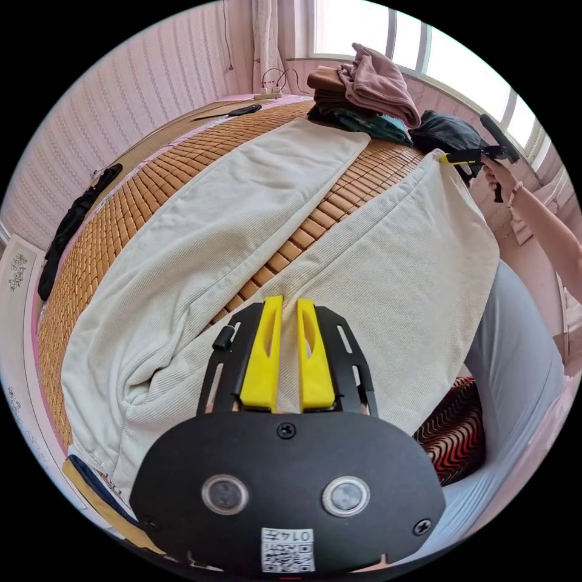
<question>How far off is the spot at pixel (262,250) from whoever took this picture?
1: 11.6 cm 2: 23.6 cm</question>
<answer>2</answer>
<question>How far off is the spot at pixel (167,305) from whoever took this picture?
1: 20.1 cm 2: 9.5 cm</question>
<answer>1</answer>
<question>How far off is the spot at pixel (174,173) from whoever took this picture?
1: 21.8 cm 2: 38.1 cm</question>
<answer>2</answer>
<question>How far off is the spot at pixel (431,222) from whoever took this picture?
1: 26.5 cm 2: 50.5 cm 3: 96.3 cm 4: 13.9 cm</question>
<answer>1</answer>
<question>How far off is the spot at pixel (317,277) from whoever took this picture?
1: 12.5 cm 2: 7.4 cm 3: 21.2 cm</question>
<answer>3</answer>
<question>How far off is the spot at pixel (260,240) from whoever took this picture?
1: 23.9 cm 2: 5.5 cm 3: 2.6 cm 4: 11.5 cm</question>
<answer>1</answer>
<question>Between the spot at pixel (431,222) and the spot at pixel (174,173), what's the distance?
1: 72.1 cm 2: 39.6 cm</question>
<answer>1</answer>
